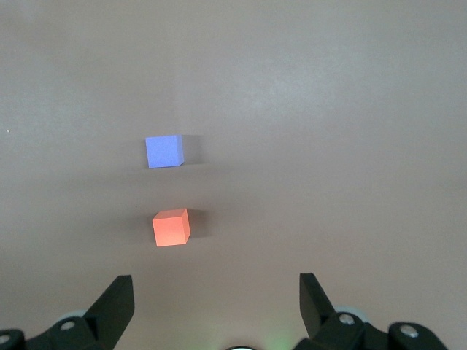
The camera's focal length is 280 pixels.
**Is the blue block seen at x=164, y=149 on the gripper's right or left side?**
left

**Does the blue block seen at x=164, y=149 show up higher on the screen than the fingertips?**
yes

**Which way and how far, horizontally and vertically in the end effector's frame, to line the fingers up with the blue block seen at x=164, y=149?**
left by 12.3 cm, then up by 6.6 cm

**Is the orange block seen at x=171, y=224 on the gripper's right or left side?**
left

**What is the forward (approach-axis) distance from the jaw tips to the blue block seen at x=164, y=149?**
39.7 cm

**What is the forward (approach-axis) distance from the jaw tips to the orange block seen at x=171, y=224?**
41.0 cm

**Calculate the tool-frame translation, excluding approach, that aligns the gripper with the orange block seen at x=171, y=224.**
left by 11.7 cm, then down by 8.7 cm

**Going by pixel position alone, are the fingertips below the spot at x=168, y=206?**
yes

